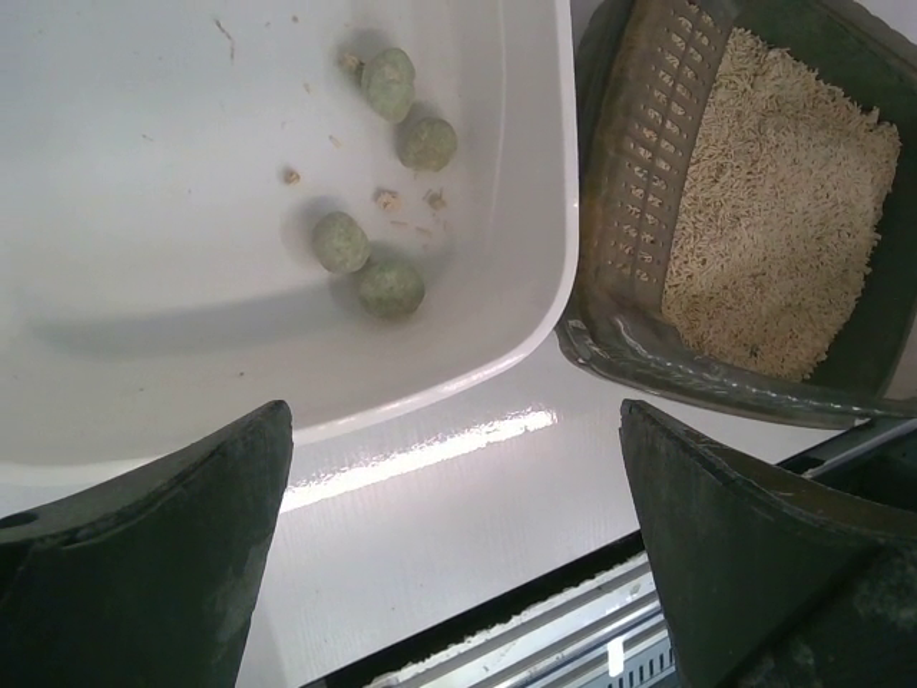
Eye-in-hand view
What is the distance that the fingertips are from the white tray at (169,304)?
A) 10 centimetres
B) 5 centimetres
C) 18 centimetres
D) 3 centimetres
C
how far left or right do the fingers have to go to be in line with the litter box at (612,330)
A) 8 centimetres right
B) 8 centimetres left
A
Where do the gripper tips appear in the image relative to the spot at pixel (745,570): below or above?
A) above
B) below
A
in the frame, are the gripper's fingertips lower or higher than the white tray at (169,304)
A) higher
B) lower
B
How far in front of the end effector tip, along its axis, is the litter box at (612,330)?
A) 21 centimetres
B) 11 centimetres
B
